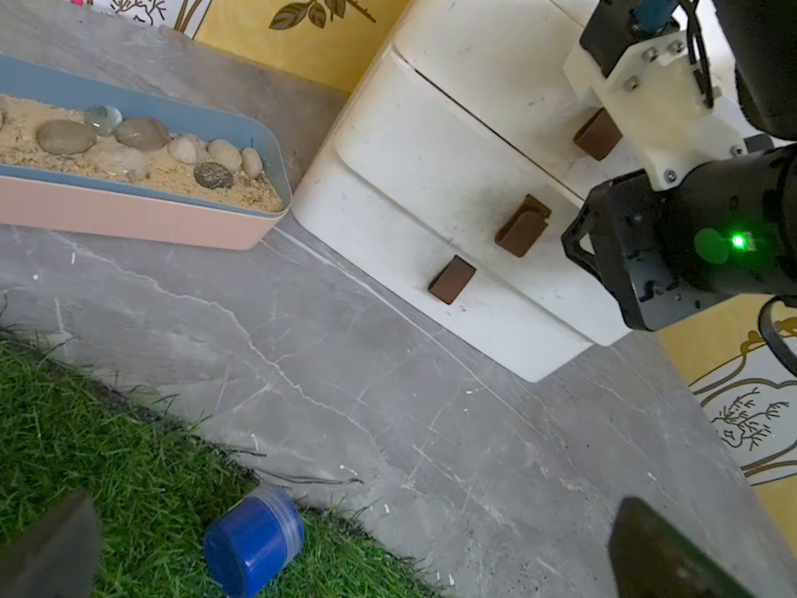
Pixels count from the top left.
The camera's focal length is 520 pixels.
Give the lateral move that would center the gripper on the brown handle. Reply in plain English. 12.5 centimetres right.
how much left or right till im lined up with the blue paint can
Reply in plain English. Maybe 4.0 centimetres left.
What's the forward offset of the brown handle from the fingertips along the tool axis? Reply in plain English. Still 26.8 centimetres.
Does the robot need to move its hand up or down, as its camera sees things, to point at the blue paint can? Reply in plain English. Down, in the camera frame.
